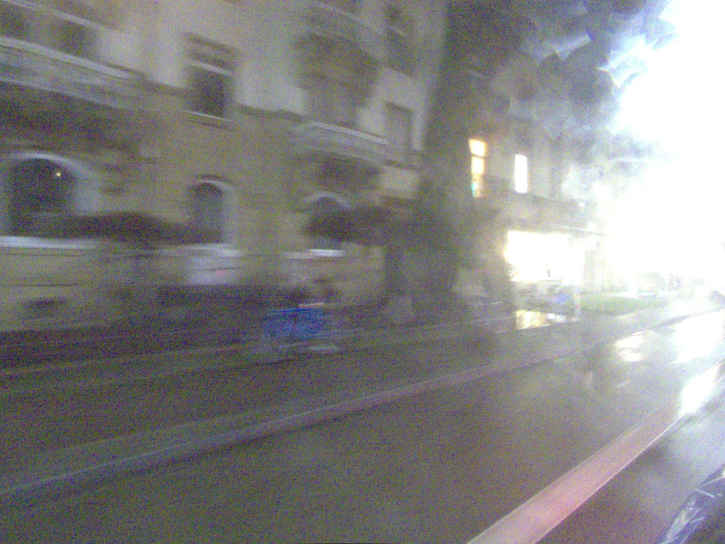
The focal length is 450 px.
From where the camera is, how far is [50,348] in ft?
19.5

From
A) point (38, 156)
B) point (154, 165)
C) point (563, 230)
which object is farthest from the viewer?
point (563, 230)

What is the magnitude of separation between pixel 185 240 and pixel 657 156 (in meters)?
35.4

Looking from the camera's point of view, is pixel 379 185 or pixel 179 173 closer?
pixel 179 173

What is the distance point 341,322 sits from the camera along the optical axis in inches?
350

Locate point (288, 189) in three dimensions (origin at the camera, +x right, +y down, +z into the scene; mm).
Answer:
(-2234, -2401, 13461)

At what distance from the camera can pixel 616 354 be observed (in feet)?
28.1

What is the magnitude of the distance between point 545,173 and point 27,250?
907 inches

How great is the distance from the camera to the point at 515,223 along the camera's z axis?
2237cm

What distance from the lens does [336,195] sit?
14.9 meters

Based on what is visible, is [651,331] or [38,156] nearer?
[38,156]

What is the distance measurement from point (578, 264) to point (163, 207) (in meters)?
24.4

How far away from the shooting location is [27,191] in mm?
13628

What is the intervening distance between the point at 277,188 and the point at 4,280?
7.01 meters

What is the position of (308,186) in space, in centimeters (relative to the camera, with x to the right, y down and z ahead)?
(-162, -246, 1329)

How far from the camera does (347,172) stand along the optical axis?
586 inches

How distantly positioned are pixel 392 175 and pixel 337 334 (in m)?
10.2

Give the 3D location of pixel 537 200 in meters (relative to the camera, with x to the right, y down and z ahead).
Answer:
(9.03, -3.58, 23.55)

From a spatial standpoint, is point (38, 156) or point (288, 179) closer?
point (38, 156)

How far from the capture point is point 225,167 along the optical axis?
12.6 meters

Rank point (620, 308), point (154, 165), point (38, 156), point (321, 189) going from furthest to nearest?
point (620, 308) > point (321, 189) > point (154, 165) > point (38, 156)

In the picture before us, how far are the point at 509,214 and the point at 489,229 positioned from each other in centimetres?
185

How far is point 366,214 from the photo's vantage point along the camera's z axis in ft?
32.0
